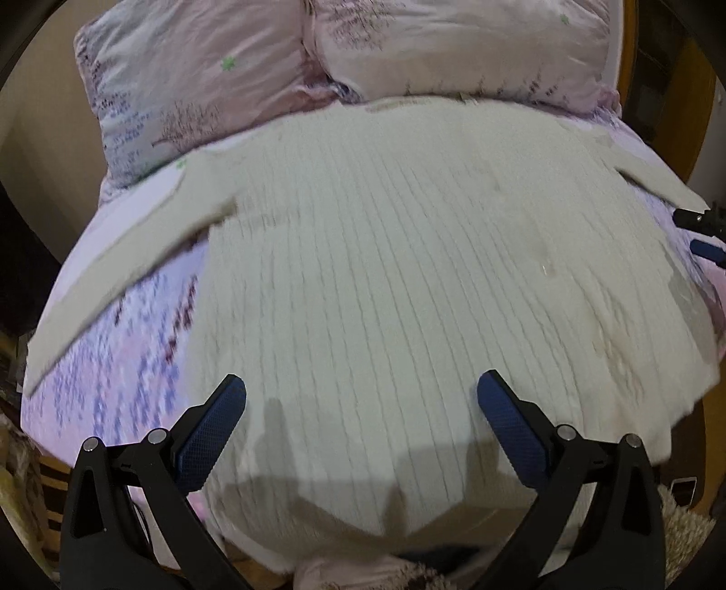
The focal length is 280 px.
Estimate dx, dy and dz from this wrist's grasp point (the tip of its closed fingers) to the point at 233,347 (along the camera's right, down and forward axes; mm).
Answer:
(-69, -6, 8)

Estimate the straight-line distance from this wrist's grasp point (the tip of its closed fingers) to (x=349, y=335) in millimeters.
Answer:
17

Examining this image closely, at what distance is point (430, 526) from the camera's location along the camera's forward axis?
85mm

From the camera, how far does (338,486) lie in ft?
0.321

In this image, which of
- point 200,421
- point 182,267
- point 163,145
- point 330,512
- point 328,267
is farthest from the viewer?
point 163,145

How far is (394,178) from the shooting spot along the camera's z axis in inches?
8.27

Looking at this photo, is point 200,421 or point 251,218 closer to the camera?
point 200,421

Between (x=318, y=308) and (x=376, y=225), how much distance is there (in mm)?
70

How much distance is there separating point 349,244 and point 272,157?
0.553 ft

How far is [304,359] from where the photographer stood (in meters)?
0.131

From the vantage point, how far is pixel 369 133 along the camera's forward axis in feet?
0.883

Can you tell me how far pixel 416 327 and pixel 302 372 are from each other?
0.195 feet

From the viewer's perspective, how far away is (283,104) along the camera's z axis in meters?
0.341

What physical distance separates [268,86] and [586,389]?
47.7cm

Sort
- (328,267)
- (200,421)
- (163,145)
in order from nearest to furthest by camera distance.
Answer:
(200,421), (328,267), (163,145)

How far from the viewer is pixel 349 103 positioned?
343 mm

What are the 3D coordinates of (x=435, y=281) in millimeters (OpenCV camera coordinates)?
(41, -7, 149)

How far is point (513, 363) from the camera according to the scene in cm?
11.7

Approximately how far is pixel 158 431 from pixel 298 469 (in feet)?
0.211

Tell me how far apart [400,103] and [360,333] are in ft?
1.137

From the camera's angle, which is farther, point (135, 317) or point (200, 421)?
point (135, 317)

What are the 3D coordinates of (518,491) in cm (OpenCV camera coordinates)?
(7.0, 8.7, 8.6)

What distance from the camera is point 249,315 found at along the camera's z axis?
0.490ft

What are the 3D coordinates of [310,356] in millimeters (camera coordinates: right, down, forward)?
(-25, 30, 132)

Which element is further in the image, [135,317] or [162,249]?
[162,249]

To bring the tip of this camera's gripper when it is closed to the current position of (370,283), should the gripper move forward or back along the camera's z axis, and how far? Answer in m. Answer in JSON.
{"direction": "forward", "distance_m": 0.023}

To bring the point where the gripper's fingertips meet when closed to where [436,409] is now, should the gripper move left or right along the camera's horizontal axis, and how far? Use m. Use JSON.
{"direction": "right", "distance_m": 0.033}
